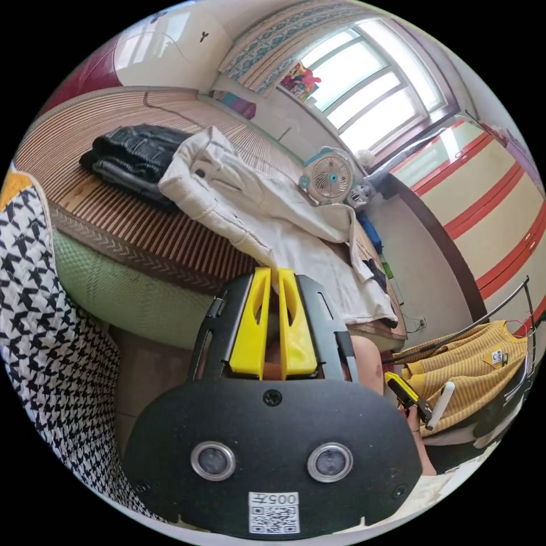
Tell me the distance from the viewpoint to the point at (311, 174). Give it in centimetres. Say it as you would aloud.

seventy-nine centimetres

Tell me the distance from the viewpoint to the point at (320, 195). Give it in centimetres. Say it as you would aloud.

eighty-seven centimetres

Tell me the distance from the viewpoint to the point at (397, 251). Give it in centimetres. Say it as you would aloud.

one hundred sixty-five centimetres

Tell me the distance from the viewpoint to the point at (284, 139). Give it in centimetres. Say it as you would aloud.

one hundred forty-one centimetres

